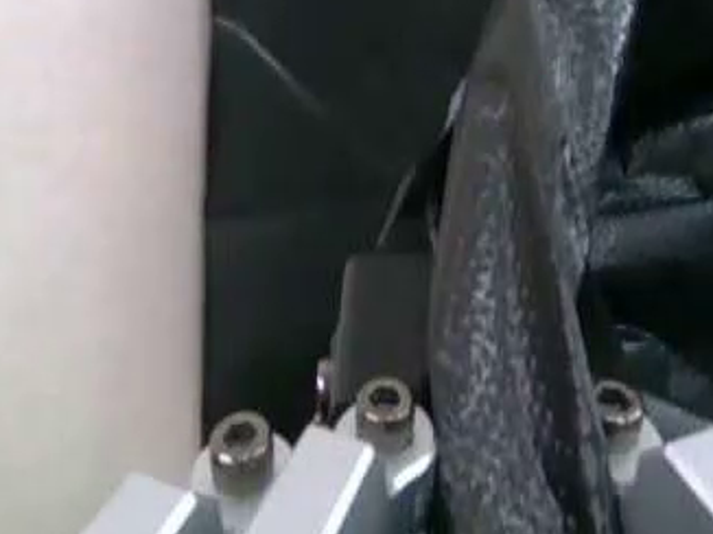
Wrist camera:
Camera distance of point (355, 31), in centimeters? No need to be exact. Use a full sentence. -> Seen from the camera, point (355, 31) lies at a depth of 28 cm.
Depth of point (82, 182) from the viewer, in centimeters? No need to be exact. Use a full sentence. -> The camera sees point (82, 182) at a depth of 29 cm.
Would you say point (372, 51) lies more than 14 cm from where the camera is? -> yep
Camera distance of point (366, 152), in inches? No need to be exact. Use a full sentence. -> The camera is separated from point (366, 152) by 12 in.
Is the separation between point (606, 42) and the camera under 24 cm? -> yep
